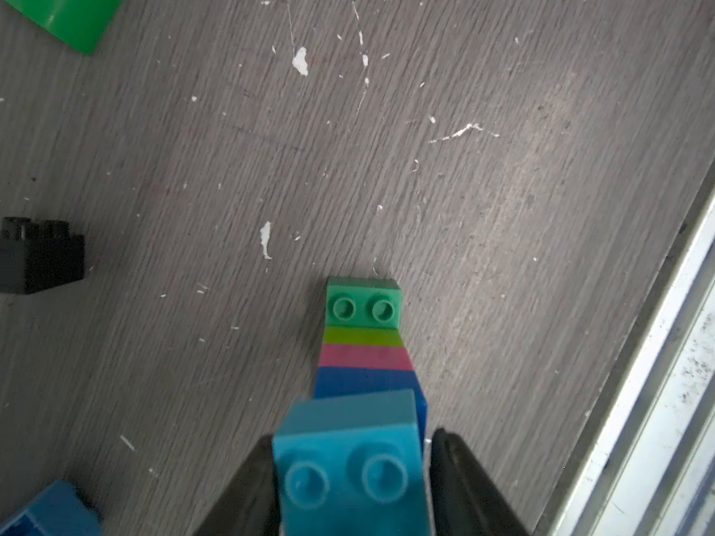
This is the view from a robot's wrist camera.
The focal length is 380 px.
Quick sanity check: is the light blue brick at pixel (353, 492) closer than 10 mm to the end effector tips?
No.
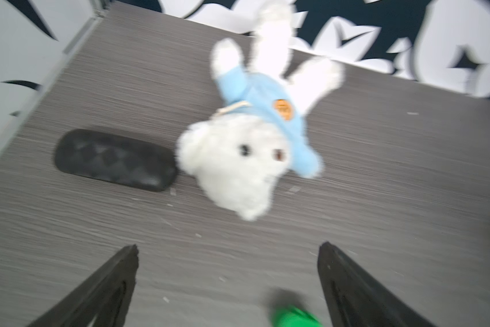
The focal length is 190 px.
Quick sanity check: is the black case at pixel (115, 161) closer than 300 mm to the end effector tips?
Yes.
